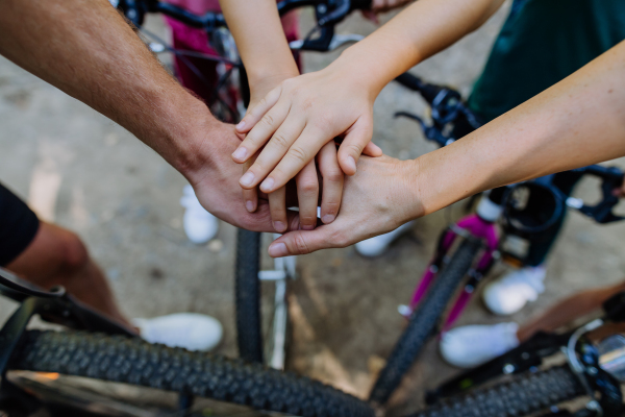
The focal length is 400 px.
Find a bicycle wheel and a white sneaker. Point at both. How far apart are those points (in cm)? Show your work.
Bicycle wheel: pixel (423, 320), depth ≈ 85.0 cm
White sneaker: pixel (181, 330), depth ≈ 103.8 cm
Offset in the image plane ≈ 57.6 cm
Depth offset = 103.8 - 85.0 = 18.8 cm
Distance = √(offset in the image plane² + depth offset²) = √(57.6² + 18.8²) = 60.6 cm
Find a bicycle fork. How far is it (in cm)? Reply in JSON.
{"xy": [442, 258], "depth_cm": 97.0}
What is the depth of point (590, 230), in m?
1.313
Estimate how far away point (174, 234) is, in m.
1.286
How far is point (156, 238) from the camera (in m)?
1.273
